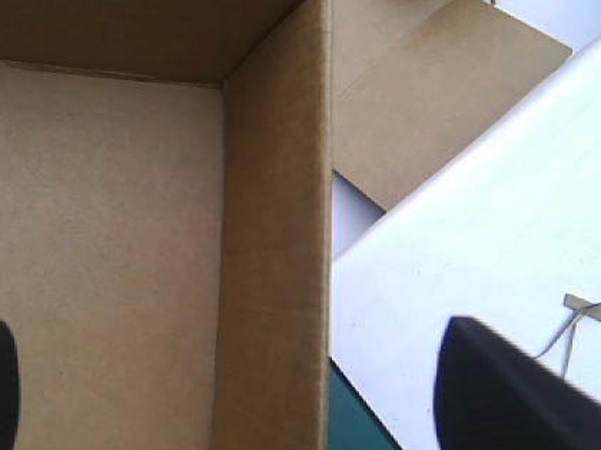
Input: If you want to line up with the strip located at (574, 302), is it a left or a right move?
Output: right
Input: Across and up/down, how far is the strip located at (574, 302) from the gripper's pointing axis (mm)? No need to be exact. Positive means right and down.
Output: [173, 104]
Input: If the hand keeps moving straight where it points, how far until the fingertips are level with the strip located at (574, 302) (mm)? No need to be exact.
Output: 202
